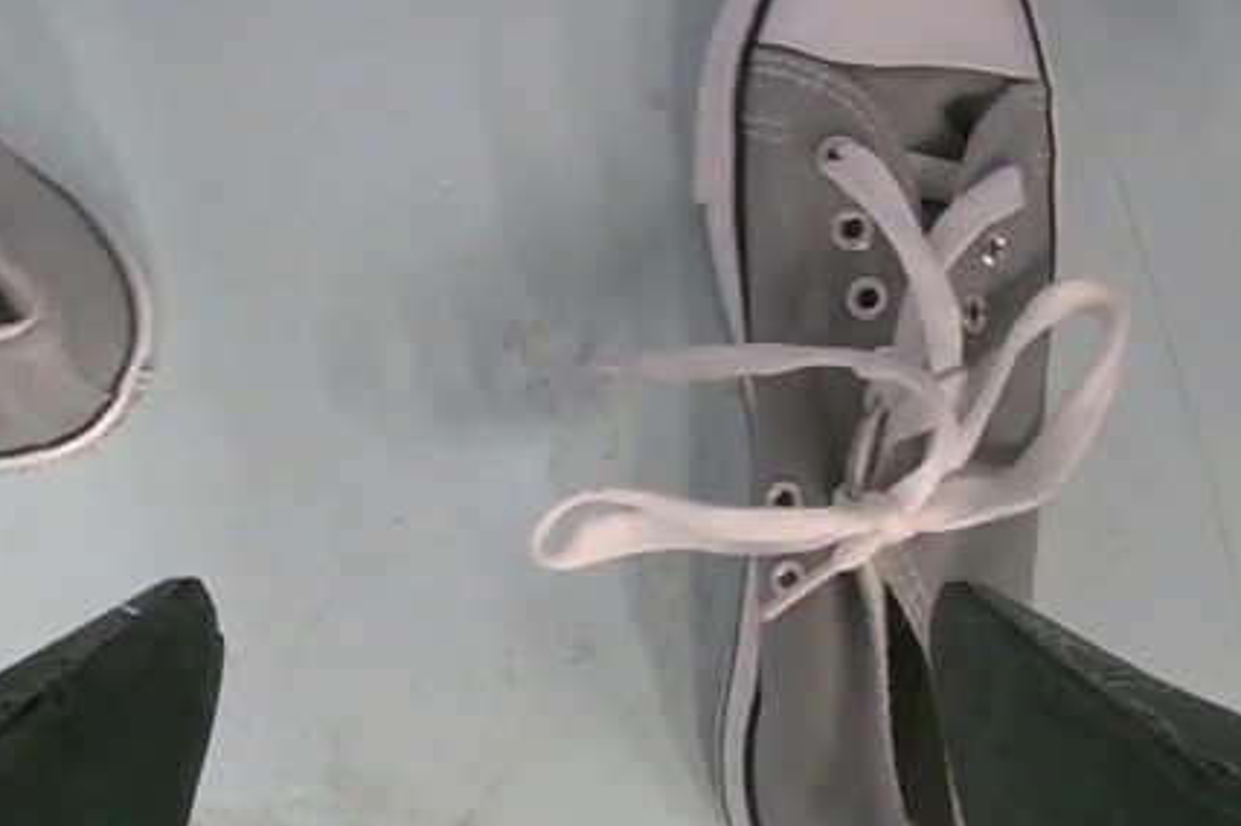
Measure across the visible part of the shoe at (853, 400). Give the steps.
Real span ~ 10.2 cm
Edge pixels: (655, 355), (1082, 454)
Span in pixels = sqrt((1082 - 655)**2 + (454 - 355)**2) = 438 px
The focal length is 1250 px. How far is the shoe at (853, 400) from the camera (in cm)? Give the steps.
Depth = focal length * real span / span in pixels = 1250 * 10.2 / 438 = 29.1 cm
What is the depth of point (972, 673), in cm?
13.4
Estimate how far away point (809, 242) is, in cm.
28.1
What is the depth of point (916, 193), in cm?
27.8
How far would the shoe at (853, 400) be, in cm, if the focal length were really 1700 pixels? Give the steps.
Depth = focal length * real span / span in pixels = 1700 * 10.2 / 438 = 39.6 cm
